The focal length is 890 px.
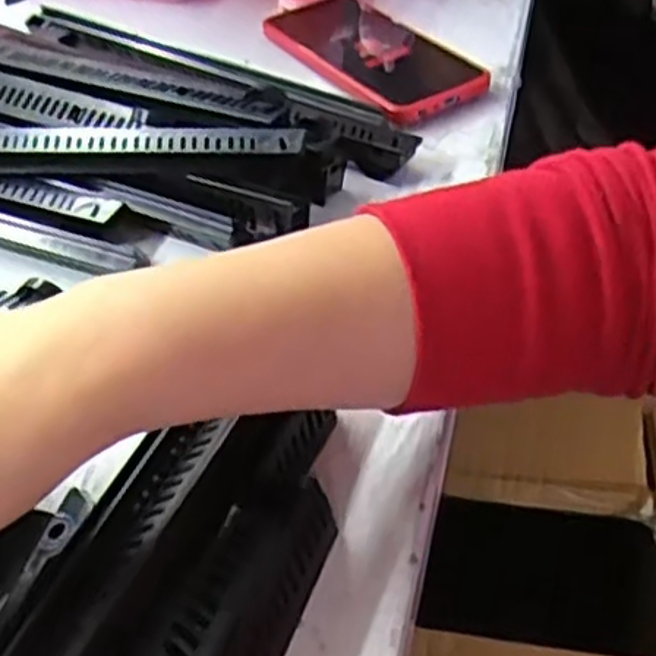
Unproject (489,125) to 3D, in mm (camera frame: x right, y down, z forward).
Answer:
(98, -122, 526)

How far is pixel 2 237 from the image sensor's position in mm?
443

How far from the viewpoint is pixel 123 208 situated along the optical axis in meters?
0.448

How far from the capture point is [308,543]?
1.033 ft

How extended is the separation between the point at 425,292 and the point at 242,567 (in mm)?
106

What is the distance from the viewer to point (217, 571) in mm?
292

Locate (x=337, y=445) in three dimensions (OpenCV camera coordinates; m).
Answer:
(0.004, 0.046, 0.361)

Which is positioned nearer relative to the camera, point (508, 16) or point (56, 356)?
point (56, 356)

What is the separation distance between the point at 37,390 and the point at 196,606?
86 mm

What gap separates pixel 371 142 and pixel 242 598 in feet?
0.899

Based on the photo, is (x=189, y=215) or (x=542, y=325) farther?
(x=189, y=215)

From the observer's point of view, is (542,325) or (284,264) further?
(542,325)

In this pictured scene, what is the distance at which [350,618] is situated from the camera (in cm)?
31.2

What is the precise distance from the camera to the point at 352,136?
486 millimetres

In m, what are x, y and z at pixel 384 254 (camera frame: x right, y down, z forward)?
(0.018, -0.024, 0.284)

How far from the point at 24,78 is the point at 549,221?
0.334 metres

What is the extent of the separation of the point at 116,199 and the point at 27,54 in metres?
0.128

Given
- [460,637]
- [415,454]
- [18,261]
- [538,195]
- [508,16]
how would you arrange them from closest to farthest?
[538,195] < [415,454] < [18,261] < [508,16] < [460,637]

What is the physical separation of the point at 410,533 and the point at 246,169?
0.199m

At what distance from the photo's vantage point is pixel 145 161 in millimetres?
448

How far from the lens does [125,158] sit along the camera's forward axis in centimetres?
44.9

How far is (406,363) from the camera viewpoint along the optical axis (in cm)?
29.9

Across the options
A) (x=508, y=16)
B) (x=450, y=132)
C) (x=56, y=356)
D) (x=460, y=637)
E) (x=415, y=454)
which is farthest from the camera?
(x=460, y=637)
